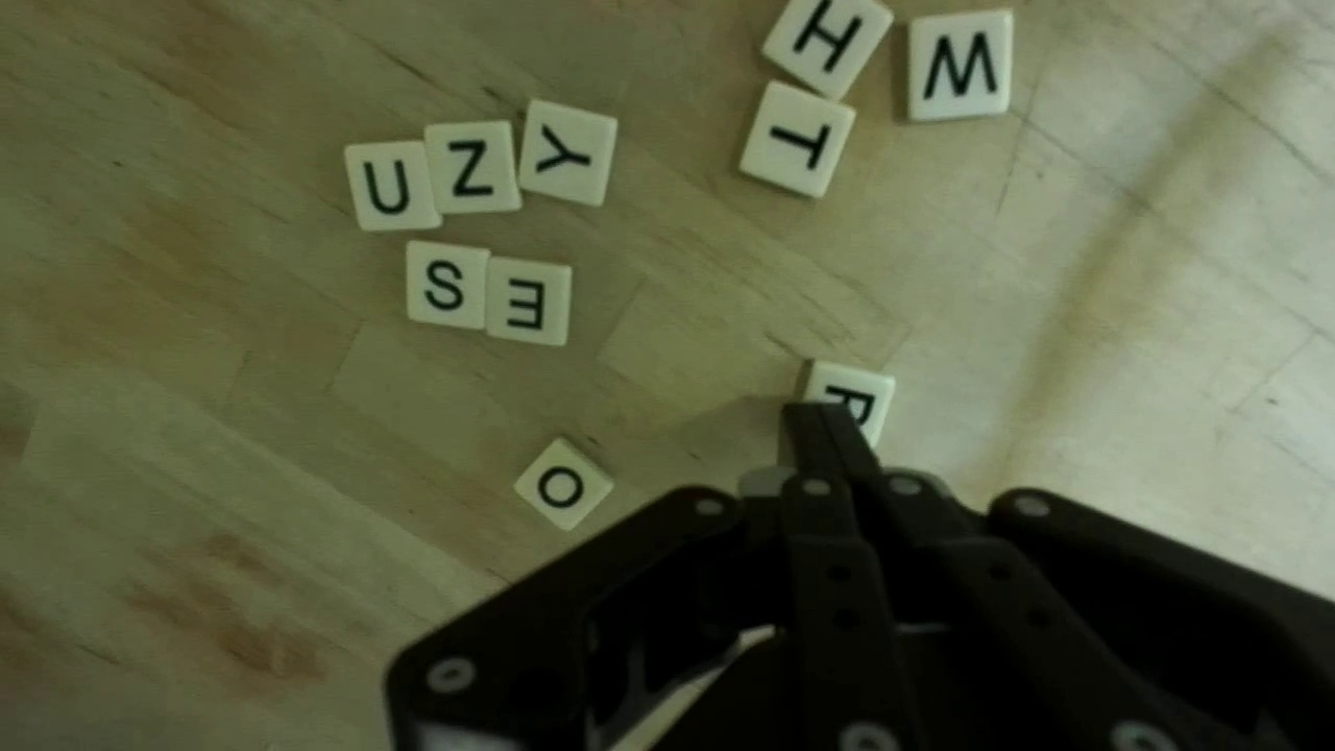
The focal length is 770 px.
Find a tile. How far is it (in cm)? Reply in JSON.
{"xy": [804, 123], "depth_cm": 15.5}
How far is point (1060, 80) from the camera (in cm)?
15.1
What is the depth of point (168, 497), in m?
0.21
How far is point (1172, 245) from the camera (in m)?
0.16
